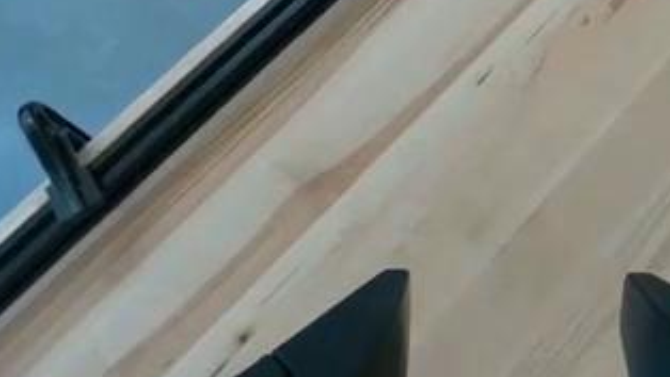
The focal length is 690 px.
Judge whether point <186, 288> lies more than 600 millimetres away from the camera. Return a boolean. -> false
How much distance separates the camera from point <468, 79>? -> 406 millimetres
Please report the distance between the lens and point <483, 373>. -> 345 millimetres
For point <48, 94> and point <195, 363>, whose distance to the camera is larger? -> point <48, 94>
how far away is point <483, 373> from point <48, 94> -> 1457 millimetres
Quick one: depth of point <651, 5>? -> 397 millimetres
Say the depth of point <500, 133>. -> 389 millimetres
